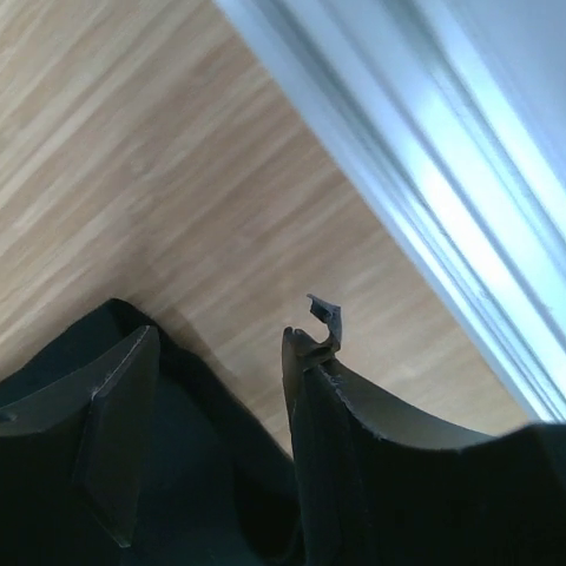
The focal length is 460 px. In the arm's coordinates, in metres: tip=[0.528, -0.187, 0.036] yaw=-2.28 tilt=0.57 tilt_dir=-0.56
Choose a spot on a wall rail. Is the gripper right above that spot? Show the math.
Wall rail: pixel (438, 177)
Spot straight below the gripper: (223, 320)
Gap right in the image ≈ 0.073 m
Gap up in the image ≈ 0.049 m
Image right, in the arm's axes = (cos(yaw), sin(yaw)) = (cos(-2.28), sin(-2.28)) = (-0.651, -0.759)
Image up, in the arm's axes = (-sin(yaw), cos(yaw)) = (0.759, -0.651)
Move = gap right * image right + gap up * image up = 0.073 * (-0.651, -0.759) + 0.049 * (0.759, -0.651) = (-0.010, -0.087) m
New position = tip + move = (0.528, -0.187) + (-0.010, -0.087) = (0.518, -0.274) m
Length of the move = sqrt((-0.010)^2 + (-0.087)^2) = 0.088 m
Lined up (within 0.02 m)? 0.088 >= 0.02, so no
